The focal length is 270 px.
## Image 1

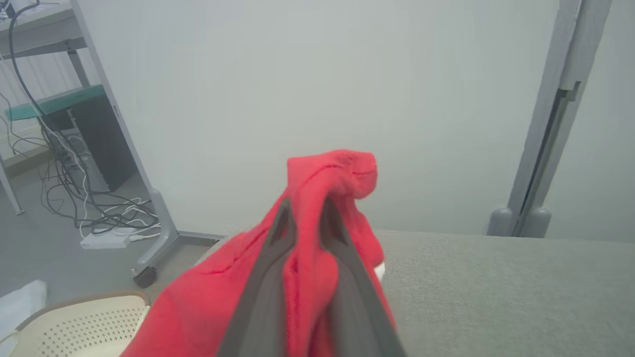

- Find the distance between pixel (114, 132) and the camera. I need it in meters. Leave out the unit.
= 1.198
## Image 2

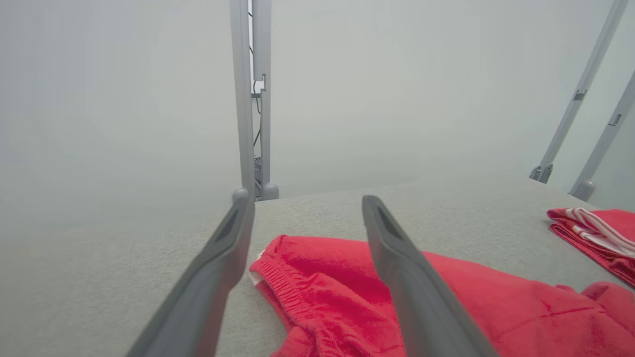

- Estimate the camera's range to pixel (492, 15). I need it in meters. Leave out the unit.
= 0.688
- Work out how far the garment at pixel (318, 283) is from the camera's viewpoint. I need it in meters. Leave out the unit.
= 0.208
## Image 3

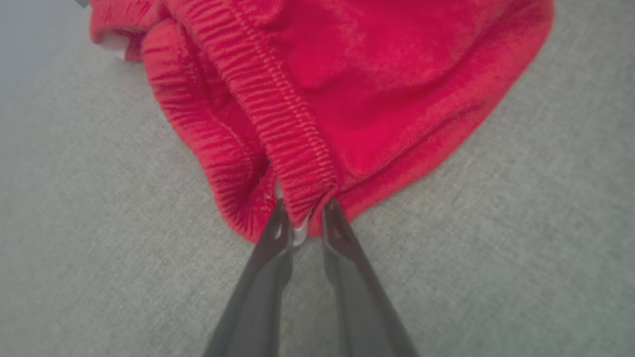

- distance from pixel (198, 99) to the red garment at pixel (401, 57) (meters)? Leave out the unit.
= 0.074
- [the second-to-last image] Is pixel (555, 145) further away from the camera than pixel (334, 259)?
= Yes
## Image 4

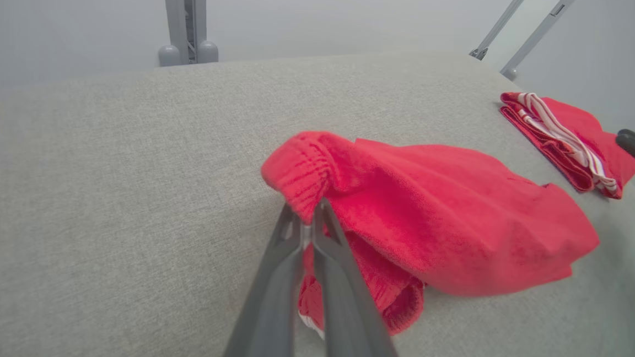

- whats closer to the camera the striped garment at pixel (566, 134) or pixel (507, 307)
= pixel (507, 307)
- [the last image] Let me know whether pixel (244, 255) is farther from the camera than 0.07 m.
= Yes
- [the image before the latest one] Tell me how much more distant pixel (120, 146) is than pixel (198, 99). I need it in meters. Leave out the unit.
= 0.041
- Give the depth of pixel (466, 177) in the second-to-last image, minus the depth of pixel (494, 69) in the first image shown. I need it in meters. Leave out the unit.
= -0.366
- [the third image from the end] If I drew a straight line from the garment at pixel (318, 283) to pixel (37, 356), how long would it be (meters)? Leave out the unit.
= 0.200
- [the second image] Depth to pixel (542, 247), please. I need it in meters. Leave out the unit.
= 0.338
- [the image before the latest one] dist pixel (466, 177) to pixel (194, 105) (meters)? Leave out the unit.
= 0.106
